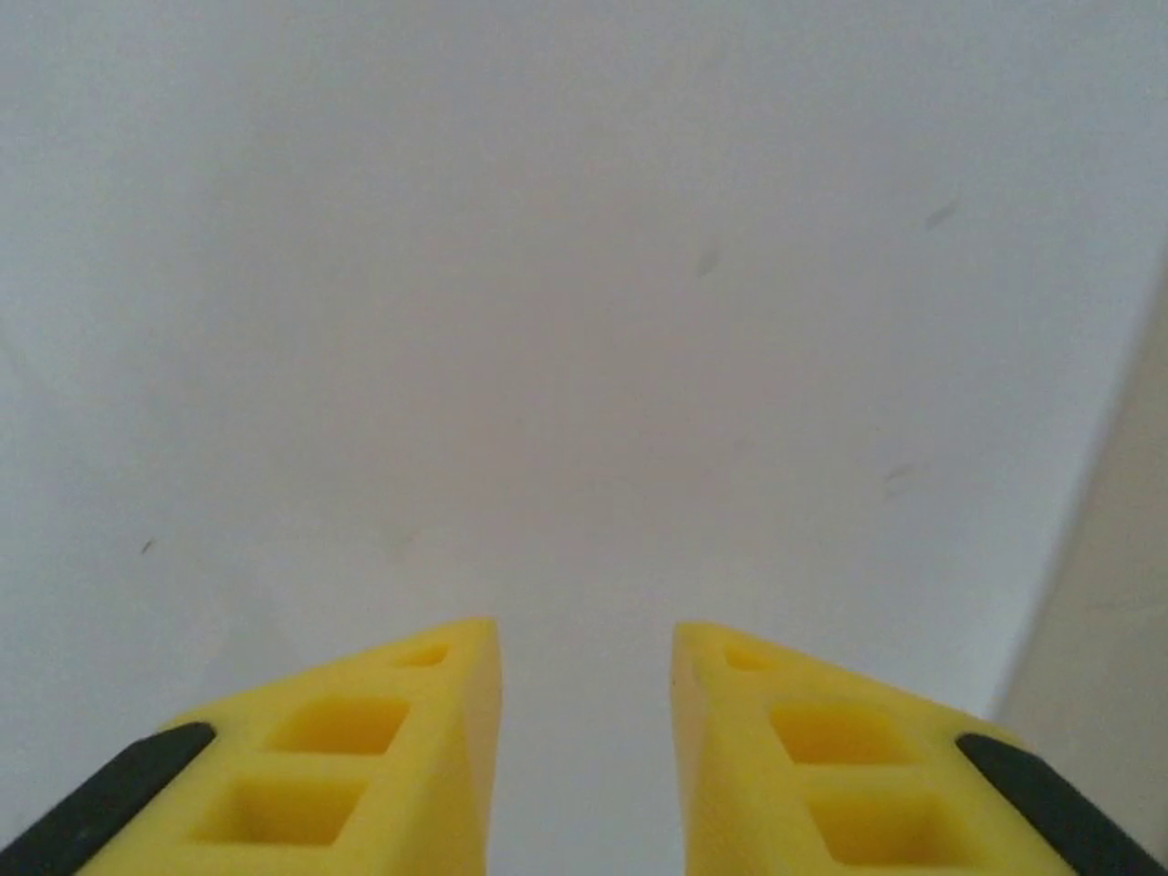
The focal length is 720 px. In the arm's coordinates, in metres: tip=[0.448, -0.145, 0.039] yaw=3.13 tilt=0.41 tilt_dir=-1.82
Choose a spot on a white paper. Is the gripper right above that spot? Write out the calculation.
White paper: pixel (546, 329)
Where the gripper would land: (574, 598)
Gap right in the picture ~ -0.006 m
Gap up in the picture ~ 0.044 m
Picture right, in the arm's axes = (cos(yaw), sin(yaw)) = (cos(3.13), sin(3.13)) = (-1.000, 0.012)
Picture up, in the arm's axes = (-sin(yaw), cos(yaw)) = (-0.012, -1.000)
Move = gap right * picture right + gap up * picture up = -0.006 * (-1.000, 0.012) + 0.044 * (-0.012, -1.000) = (0.005, -0.044) m
Goal = tip + move = (0.448, -0.145) + (0.005, -0.044) = (0.453, -0.189) m
Distance to move = sqrt(0.005**2 + (-0.044)**2) = 0.044 m
Lined up (within 0.02 m)? 0.044 >= 0.02, so no
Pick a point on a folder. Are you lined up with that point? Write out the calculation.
Folder: pixel (1117, 601)
Where the gripper would land: (574, 598)
Gap right in the picture ~ 0.095 m
Gap up in the picture ~ -0.002 m
Picture right, in the arm's axes = (cos(yaw), sin(yaw)) = (cos(3.13), sin(3.13)) = (-1.000, 0.012)
Picture up, in the arm's axes = (-sin(yaw), cos(yaw)) = (-0.012, -1.000)
Move = gap right * picture right + gap up * picture up = 0.095 * (-1.000, 0.012) + (-0.002) * (-0.012, -1.000) = (-0.095, 0.003) m
Goal = tip + move = (0.448, -0.145) + (-0.095, 0.003) = (0.353, -0.142) m
Distance to move = sqrt((-0.095)**2 + 0.003**2) = 0.095 m
Lined up (within 0.02 m)? 0.095 >= 0.02, so no
